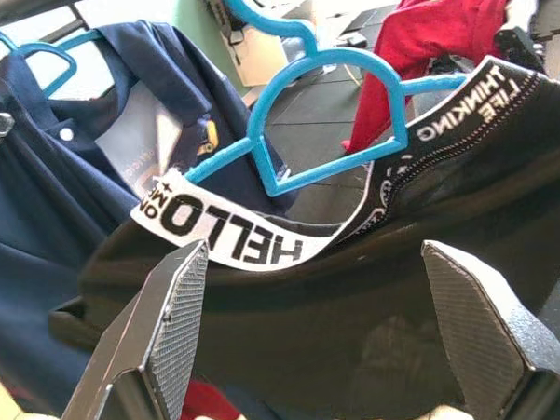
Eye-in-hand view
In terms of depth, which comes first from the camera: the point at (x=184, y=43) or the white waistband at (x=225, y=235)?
white waistband at (x=225, y=235)
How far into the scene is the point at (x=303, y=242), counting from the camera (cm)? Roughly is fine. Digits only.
22
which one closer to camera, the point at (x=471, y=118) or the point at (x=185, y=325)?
point at (x=185, y=325)
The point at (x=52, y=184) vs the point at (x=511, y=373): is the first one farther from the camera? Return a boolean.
True
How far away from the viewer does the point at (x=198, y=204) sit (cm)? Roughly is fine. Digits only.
21
